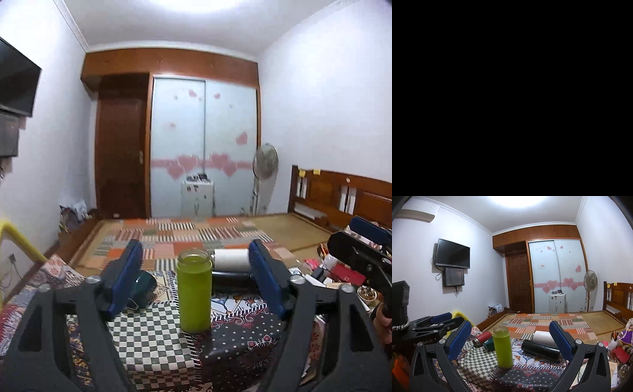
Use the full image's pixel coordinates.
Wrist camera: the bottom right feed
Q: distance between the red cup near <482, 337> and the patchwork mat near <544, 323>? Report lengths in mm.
My estimate is 865 mm.
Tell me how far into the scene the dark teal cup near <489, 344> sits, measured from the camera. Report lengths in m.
Roughly 0.418 m from the viewpoint.
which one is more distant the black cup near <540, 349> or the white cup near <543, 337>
The white cup, by depth.
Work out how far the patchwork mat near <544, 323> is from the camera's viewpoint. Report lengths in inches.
Estimated at 43.3 in.
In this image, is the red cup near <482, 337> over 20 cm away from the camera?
yes
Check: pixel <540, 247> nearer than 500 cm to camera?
yes
